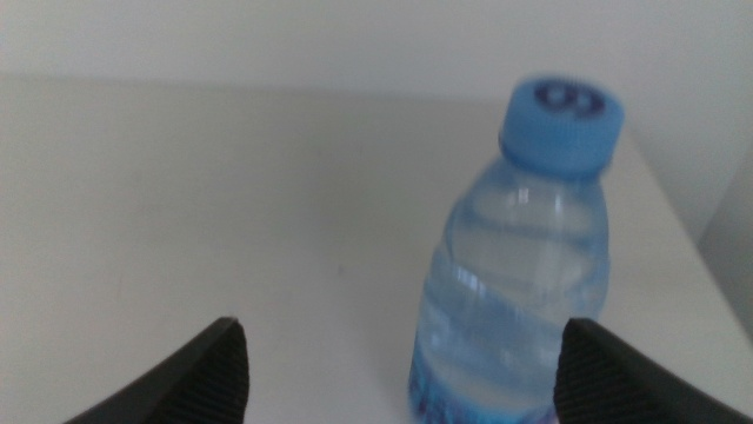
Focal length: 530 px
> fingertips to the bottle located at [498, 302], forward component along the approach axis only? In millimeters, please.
53mm.
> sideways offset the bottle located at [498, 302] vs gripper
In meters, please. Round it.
0.03m to the right.
